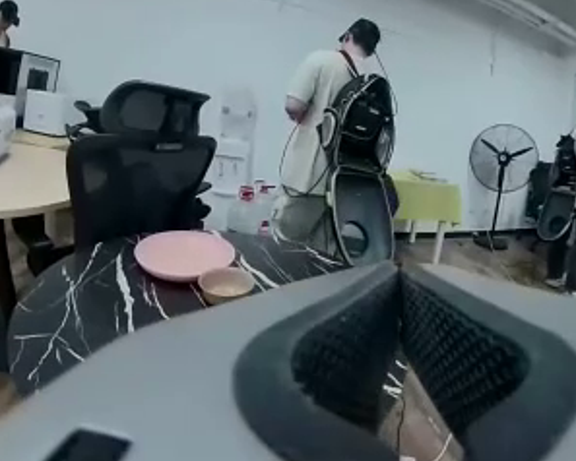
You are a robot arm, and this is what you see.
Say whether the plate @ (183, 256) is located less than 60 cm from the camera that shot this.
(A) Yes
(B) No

(B) No

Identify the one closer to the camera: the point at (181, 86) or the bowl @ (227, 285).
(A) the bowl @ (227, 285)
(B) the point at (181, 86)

(A) the bowl @ (227, 285)

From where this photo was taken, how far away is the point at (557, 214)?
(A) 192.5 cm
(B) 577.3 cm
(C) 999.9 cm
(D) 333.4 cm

(A) 192.5 cm

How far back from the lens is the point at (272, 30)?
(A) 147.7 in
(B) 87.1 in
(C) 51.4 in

(B) 87.1 in

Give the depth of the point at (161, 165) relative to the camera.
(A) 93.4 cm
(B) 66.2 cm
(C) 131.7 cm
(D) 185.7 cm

(A) 93.4 cm

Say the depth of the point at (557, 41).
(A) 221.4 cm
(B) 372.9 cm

(A) 221.4 cm

